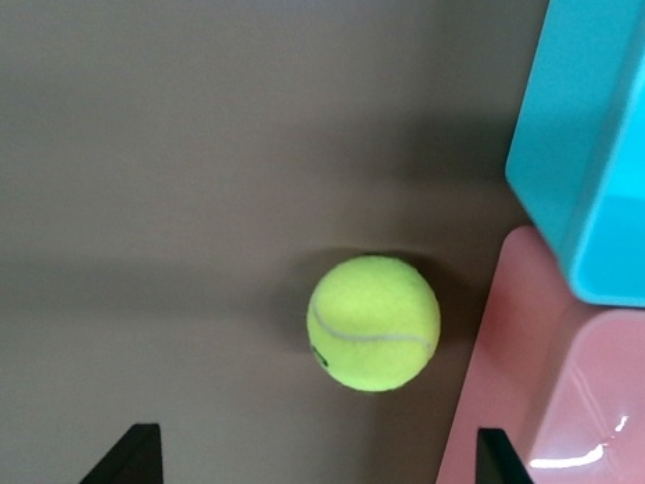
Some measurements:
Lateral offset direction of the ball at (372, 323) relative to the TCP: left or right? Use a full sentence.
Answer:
Relative to the gripper, the ball at (372, 323) is on the right.
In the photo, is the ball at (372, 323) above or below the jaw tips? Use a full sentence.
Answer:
In the photo, the ball at (372, 323) is above the jaw tips.
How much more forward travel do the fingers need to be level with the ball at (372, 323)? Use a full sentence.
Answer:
The forward offset of the ball at (372, 323) from the gripper's fingertips along the gripper's pointing direction is 84 mm.
